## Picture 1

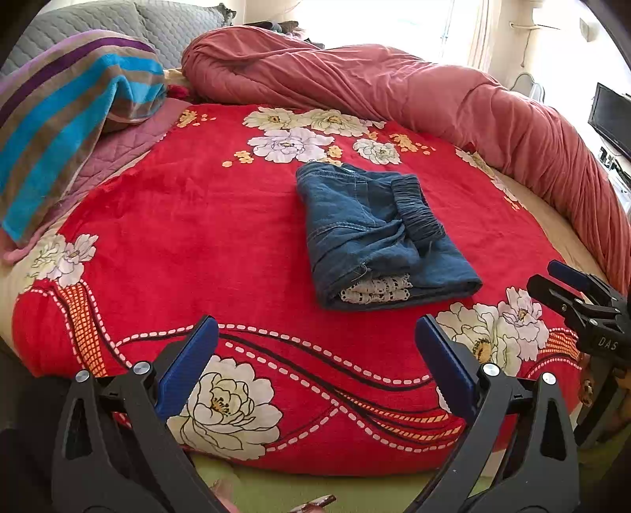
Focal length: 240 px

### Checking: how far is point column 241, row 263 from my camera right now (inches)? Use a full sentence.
Point column 241, row 263 has a depth from the camera of 9.0 in.

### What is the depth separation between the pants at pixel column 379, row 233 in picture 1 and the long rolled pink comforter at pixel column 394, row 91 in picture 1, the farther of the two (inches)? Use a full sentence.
How much farther the long rolled pink comforter at pixel column 394, row 91 in picture 1 is than the pants at pixel column 379, row 233 in picture 1 from the camera: 13.1 in.

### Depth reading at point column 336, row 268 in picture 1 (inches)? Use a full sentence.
Seen from the camera, point column 336, row 268 in picture 1 lies at a depth of 7.2 in.

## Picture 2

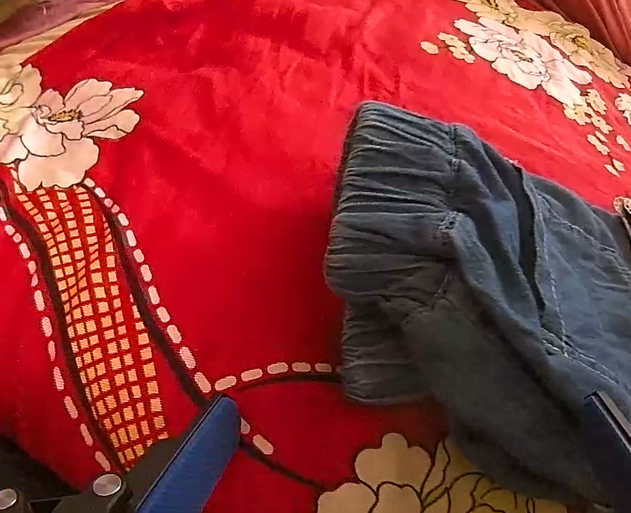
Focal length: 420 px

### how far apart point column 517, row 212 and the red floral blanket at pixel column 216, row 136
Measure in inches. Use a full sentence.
Going straight from point column 517, row 212 to the red floral blanket at pixel column 216, row 136 covers 5.5 in.

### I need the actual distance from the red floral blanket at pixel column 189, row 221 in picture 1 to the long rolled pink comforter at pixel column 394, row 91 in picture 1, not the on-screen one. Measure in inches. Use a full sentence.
A string stretched from the red floral blanket at pixel column 189, row 221 in picture 1 to the long rolled pink comforter at pixel column 394, row 91 in picture 1 would measure 24.1 in.

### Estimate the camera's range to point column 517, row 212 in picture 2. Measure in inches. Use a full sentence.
The camera sees point column 517, row 212 in picture 2 at a depth of 5.5 in.

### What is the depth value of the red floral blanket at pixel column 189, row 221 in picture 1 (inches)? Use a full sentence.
The red floral blanket at pixel column 189, row 221 in picture 1 has a depth from the camera of 10.4 in.

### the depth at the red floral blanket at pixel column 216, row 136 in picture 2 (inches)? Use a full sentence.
From the lens, the red floral blanket at pixel column 216, row 136 in picture 2 is about 7.7 in away.

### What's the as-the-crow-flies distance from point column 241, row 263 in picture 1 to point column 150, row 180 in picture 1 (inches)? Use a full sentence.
The direct distance between point column 241, row 263 in picture 1 and point column 150, row 180 in picture 1 works out to 9.4 in.

